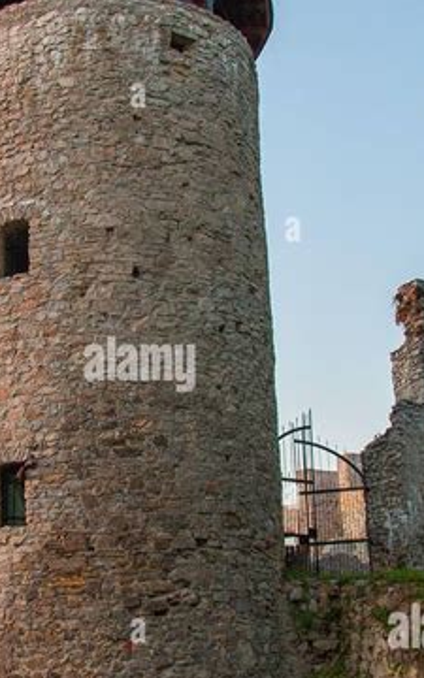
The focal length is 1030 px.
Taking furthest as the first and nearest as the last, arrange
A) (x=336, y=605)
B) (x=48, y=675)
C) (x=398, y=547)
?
1. (x=398, y=547)
2. (x=336, y=605)
3. (x=48, y=675)

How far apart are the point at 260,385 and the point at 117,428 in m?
2.42

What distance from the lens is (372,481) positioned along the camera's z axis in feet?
56.3

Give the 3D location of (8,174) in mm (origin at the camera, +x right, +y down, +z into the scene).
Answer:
(-2767, -2233, 13957)

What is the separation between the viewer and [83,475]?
40.9ft

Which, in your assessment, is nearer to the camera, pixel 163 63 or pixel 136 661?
pixel 136 661

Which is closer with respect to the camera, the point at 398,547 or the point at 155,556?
the point at 155,556

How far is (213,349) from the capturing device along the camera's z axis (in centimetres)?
1356

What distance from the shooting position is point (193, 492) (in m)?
12.8

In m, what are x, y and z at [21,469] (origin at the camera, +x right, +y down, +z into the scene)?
(-2.39, 1.65, 12.71)

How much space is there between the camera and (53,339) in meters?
13.0

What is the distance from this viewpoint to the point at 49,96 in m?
14.0

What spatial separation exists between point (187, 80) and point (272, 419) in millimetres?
4865

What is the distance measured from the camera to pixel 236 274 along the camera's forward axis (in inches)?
557

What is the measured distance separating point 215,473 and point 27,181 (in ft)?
15.2

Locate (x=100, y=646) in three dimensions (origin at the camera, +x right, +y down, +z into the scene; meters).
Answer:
(-1.31, 3.63, 11.83)

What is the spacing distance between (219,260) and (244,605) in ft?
15.0

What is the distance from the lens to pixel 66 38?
14265 mm

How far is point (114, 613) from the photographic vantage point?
12.0 meters

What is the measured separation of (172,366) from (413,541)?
19.8 ft

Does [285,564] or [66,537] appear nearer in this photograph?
[66,537]

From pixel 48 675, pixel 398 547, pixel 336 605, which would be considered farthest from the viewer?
pixel 398 547

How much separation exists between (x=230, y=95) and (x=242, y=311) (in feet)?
10.8
